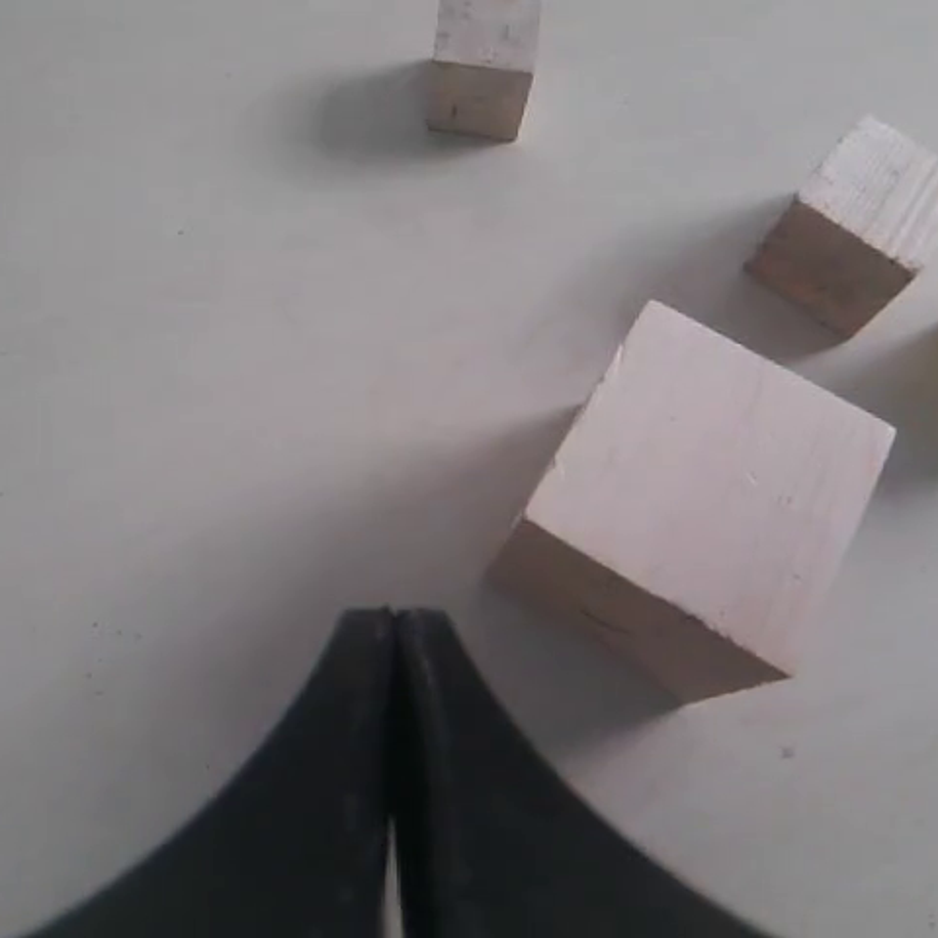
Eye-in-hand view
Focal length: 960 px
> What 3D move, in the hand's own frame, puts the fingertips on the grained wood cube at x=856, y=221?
right: 158 millimeters, up: 20 millimeters and forward: 237 millimeters
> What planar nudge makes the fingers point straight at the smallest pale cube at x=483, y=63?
right: 33 millimeters and up: 72 millimeters
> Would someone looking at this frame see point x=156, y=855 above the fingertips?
nope
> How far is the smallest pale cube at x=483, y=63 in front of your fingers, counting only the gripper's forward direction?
288 millimeters
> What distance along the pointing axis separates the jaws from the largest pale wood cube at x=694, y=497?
134 millimeters
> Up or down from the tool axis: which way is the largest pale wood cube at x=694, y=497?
down
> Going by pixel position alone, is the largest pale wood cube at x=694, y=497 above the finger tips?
yep
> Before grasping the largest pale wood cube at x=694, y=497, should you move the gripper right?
yep
